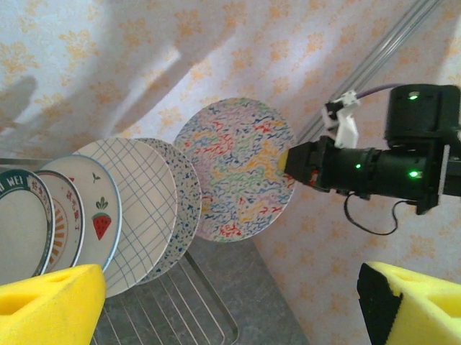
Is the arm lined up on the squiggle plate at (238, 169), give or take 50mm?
No
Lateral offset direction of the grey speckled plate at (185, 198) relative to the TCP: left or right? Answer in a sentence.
Horizontally, the grey speckled plate at (185, 198) is offset from the gripper to the left.
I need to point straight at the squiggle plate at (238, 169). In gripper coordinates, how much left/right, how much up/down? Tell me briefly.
Move 12mm to the right and 130mm down.
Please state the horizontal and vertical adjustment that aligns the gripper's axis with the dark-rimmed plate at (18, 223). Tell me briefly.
Shift 271mm to the left and 143mm down.
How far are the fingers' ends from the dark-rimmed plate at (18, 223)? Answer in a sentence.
Measured from the fingertips, the dark-rimmed plate at (18, 223) is 378mm away.
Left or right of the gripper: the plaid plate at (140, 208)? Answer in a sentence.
The plaid plate at (140, 208) is positioned to the gripper's left.
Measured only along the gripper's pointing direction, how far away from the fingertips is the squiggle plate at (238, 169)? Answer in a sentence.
Along the tool axis, the squiggle plate at (238, 169) sits beyond the tool tip by 364mm.
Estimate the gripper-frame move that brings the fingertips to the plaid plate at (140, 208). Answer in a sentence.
The gripper should go 137mm to the left, 165mm down and 293mm forward.
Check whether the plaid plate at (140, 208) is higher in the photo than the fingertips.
Yes.
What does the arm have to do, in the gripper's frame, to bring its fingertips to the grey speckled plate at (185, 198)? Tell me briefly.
It's 74mm to the left, 167mm down and 329mm forward.
